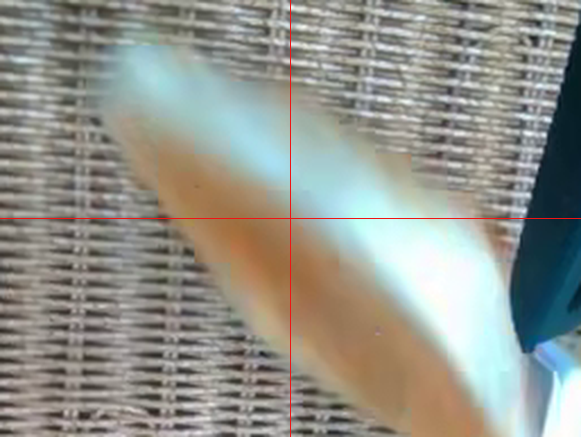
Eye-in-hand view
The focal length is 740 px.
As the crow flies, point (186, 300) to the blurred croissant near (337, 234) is 6.1 centimeters.
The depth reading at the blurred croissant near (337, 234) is 21.9 centimeters.
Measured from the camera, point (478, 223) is 24.8 centimeters away.
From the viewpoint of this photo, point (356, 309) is 22.5 centimeters away.
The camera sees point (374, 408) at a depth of 24.3 centimeters.
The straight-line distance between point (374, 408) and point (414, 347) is 3.4 centimeters.
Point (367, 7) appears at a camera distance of 23.8 centimeters.
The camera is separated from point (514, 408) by 22.4 centimeters.
